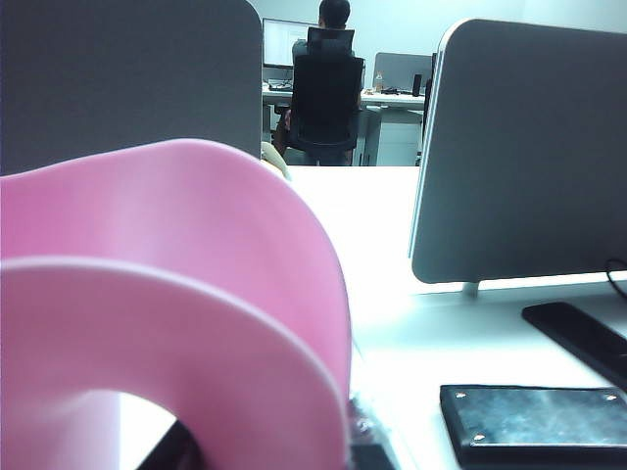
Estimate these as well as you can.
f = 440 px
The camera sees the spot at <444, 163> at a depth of 20.6 in.
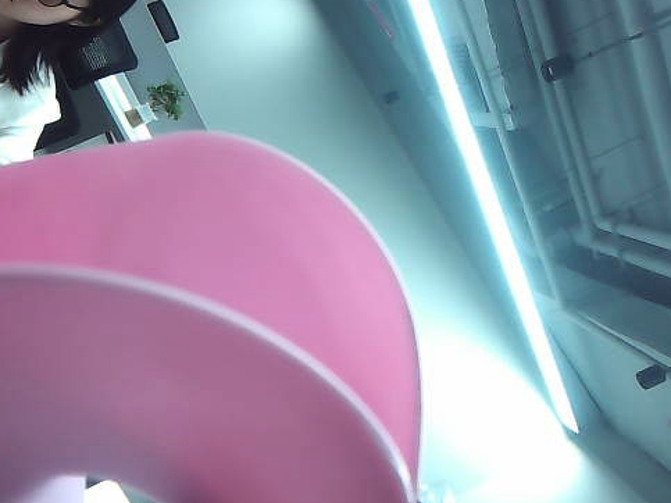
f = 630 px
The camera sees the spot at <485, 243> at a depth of 160.4 in.
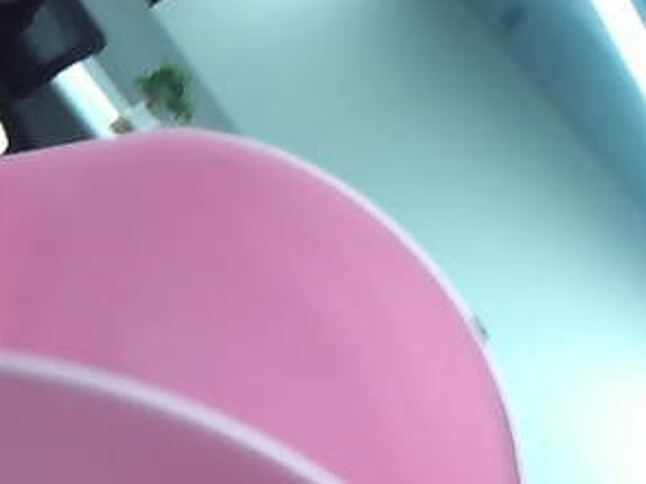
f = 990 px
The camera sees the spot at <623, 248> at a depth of 158.2 in.
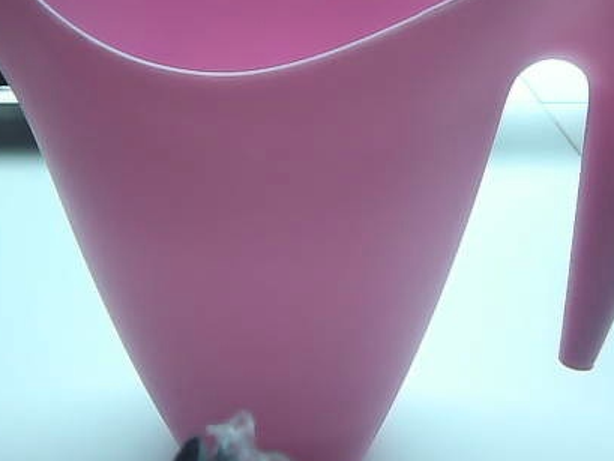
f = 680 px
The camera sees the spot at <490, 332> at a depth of 14.3 in.
